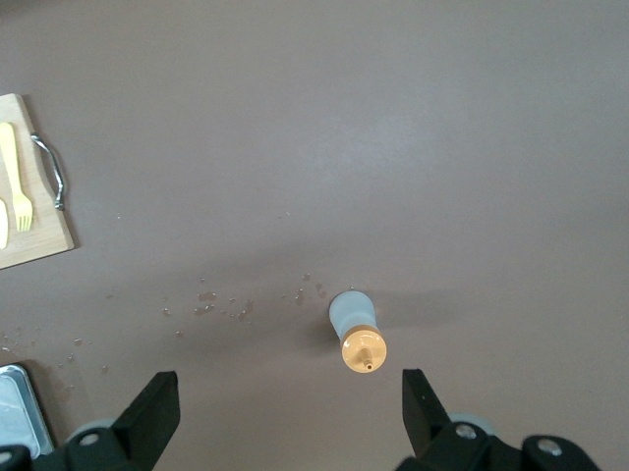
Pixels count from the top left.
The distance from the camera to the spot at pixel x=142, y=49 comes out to 558 millimetres.
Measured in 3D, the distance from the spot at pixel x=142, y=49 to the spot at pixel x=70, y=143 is 180 millimetres.
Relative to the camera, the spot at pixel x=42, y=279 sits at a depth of 596 millimetres.
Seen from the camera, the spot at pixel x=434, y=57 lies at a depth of 561 millimetres.
